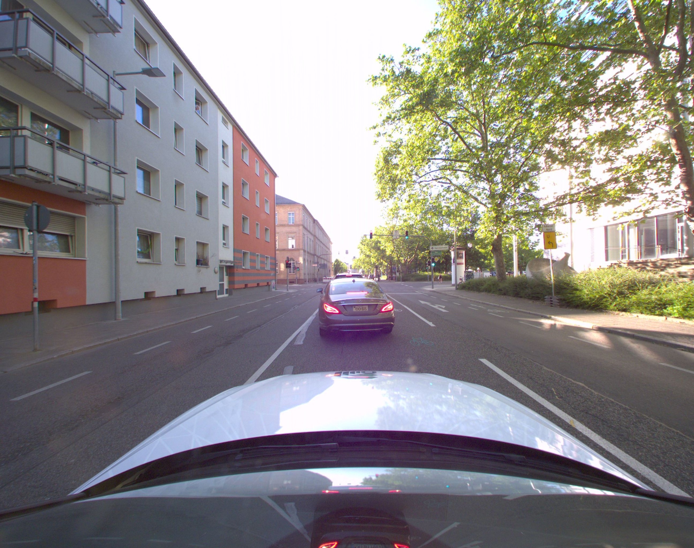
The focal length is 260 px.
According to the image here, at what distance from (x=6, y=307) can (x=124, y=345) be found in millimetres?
3117

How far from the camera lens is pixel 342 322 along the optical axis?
5.65m

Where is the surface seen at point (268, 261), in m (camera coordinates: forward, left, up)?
(25.92, 8.36, 1.07)

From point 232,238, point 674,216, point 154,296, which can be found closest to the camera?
point 674,216

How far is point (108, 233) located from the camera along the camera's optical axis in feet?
29.5

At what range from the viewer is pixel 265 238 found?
2589 cm

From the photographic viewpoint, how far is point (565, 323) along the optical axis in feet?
26.0

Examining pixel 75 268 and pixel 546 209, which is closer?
pixel 75 268

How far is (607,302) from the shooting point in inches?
356

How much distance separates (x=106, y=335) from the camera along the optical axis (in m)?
7.05

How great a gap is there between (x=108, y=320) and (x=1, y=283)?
10.2 ft

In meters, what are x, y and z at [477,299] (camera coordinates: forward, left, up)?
(14.89, -7.20, -1.53)

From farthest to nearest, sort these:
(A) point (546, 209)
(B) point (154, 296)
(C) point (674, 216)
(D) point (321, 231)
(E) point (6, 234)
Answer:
(D) point (321, 231)
(A) point (546, 209)
(B) point (154, 296)
(C) point (674, 216)
(E) point (6, 234)

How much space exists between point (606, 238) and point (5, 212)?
35.0 meters

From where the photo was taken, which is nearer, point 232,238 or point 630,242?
point 232,238

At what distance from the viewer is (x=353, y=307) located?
585cm

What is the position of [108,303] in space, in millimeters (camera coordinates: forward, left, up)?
(9133, 8560, -1074)

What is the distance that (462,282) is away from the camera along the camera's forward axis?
23.4m

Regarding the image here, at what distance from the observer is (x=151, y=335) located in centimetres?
733

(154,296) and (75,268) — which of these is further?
(154,296)

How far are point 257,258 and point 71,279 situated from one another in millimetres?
15381

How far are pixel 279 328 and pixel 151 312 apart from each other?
7.16 meters

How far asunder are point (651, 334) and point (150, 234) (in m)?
17.1
